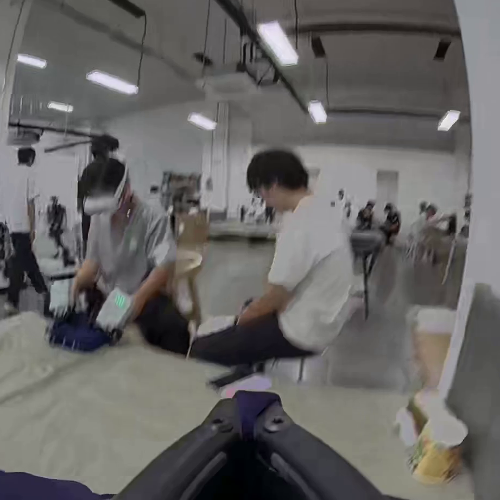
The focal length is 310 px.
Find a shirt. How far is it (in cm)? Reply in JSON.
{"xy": [311, 266], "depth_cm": 102.9}
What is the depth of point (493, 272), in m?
0.811
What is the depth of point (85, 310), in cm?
127.6
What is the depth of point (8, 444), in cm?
53.0
